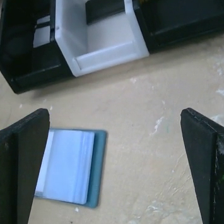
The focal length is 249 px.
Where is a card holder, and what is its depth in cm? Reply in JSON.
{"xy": [71, 166], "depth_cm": 35.0}
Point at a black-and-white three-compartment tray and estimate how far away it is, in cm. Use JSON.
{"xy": [100, 53], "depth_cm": 35.7}
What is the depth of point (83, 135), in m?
0.359
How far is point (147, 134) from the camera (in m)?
0.334
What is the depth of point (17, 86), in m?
0.414
